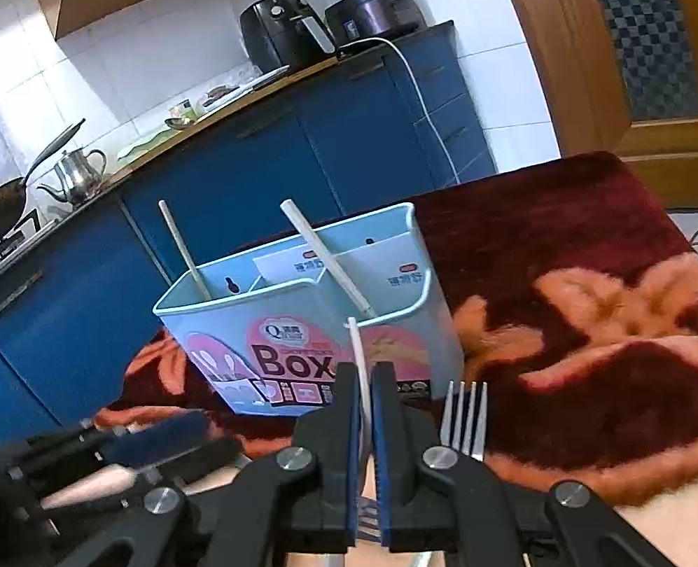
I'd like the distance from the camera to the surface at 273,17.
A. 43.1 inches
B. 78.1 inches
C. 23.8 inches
A
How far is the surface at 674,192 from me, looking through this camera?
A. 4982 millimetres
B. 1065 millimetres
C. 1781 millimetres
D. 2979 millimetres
B
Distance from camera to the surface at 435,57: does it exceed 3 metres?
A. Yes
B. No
B
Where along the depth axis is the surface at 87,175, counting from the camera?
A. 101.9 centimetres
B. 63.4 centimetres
A
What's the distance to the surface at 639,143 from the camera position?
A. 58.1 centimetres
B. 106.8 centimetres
B
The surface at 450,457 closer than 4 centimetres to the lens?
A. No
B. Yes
A
